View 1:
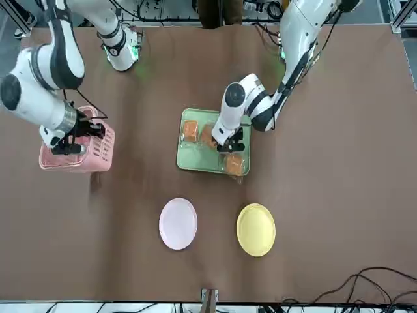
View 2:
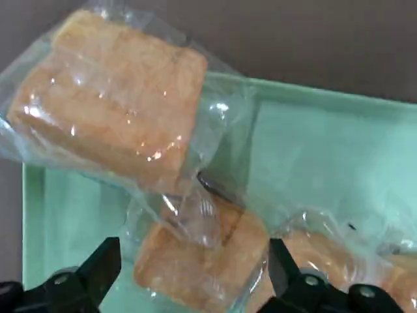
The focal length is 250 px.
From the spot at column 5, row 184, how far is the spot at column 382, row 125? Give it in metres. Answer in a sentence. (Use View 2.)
My estimate is 0.29 metres.

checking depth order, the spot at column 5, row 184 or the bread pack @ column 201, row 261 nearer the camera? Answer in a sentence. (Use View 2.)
The bread pack @ column 201, row 261 is closest.

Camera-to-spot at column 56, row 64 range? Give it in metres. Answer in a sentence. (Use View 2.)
It's roughly 0.13 metres from the lens.

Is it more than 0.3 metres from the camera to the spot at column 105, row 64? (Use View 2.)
No.

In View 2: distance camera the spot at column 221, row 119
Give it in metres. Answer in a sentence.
The depth is 0.18 metres.

